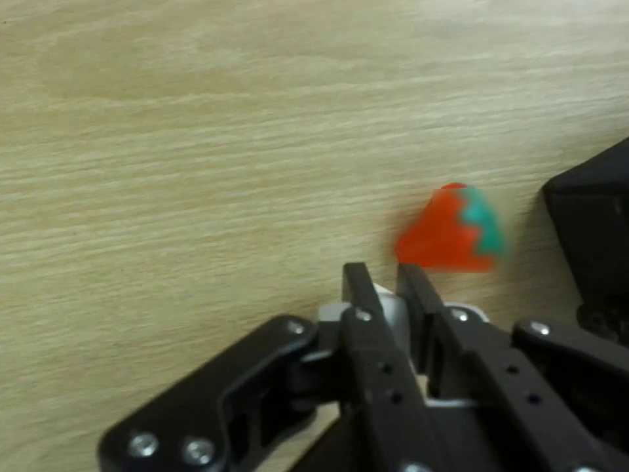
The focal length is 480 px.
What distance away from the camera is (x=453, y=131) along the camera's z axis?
0.858 feet

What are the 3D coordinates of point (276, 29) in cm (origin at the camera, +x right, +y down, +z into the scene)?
(-2.0, -10.6, 24.5)

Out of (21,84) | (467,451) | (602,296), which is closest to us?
(467,451)

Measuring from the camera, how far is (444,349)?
4.87 inches

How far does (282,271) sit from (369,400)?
0.173 m

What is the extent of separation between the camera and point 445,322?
12.6 centimetres

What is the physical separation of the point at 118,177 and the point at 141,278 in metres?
0.053

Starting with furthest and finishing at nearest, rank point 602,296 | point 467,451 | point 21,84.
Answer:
1. point 602,296
2. point 21,84
3. point 467,451

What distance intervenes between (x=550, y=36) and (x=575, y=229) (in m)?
0.104

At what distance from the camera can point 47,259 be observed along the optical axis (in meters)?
0.242

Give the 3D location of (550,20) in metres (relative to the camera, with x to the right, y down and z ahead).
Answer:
(0.126, -0.115, 0.261)

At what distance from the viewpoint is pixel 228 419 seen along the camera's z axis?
92mm

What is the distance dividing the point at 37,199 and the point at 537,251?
26.9 cm

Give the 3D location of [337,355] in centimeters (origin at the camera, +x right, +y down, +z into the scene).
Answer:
(0.6, 3.0, 12.1)

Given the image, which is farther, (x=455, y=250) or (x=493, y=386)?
(x=455, y=250)

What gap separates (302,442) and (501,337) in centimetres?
17.8

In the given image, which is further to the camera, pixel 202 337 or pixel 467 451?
pixel 202 337

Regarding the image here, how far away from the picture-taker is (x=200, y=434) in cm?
8.5

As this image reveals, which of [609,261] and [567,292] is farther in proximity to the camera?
[567,292]

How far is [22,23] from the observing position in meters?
0.229

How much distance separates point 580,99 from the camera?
26.7 cm

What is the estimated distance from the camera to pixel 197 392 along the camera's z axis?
0.095 meters
